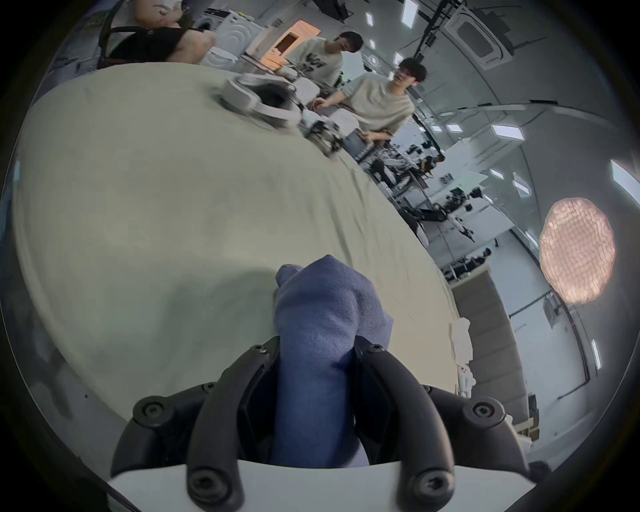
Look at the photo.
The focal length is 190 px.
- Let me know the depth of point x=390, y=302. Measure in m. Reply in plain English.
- The camera is 0.400 metres from point x=390, y=302.
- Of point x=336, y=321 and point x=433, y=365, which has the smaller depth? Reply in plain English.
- It looks like point x=336, y=321 is nearer.
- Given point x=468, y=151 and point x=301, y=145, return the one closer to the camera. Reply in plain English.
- I'd say point x=301, y=145.
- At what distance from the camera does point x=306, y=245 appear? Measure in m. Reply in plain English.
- Somewhere near 0.289 metres.
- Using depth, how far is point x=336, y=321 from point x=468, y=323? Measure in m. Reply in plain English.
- I'd say 1.015 metres.
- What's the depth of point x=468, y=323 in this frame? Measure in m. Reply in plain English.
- Around 0.729 metres.
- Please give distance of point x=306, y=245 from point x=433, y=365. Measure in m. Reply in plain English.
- Straight line: 0.512 metres.
